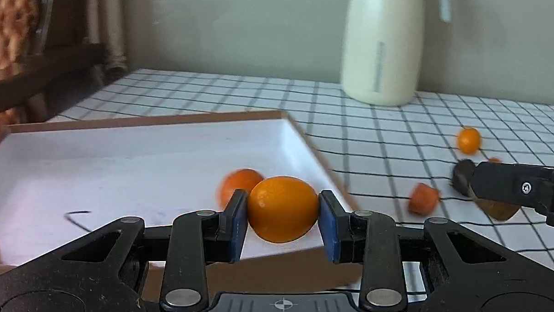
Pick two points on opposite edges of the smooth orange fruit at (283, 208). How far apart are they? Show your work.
Actual span ≈ 2.8 cm
Edge pixels: (283, 176), (283, 242)
Span in pixels = 242 - 176 = 66 px
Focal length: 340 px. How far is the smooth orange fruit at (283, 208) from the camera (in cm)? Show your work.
Distance = focal length × actual span / span in pixels = 340 × 2.8 / 66 = 14.4 cm
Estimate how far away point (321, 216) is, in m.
0.132
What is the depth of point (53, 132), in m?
0.320
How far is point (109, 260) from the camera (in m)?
0.068
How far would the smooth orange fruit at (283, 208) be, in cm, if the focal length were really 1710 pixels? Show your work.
Distance = focal length × actual span / span in pixels = 1710 × 2.8 / 66 = 72.5 cm
